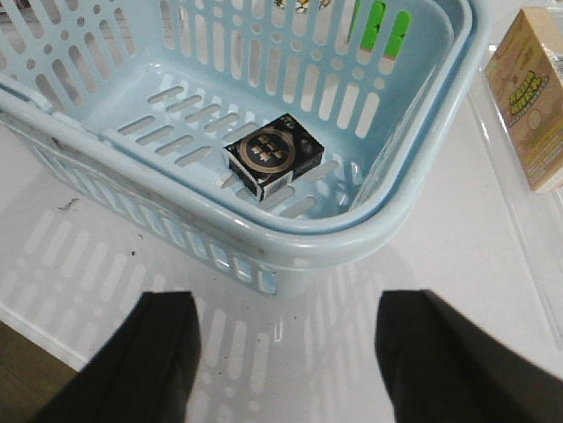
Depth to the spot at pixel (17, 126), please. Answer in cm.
Approximately 22.4 cm.
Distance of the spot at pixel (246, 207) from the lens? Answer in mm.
I'd say 195 mm.
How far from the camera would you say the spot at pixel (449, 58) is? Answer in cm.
25.1 cm or so.
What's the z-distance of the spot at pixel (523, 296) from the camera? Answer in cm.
Its depth is about 38.9 cm.
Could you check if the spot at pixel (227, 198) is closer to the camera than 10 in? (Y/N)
Y
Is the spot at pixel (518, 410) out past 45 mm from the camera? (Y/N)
Y
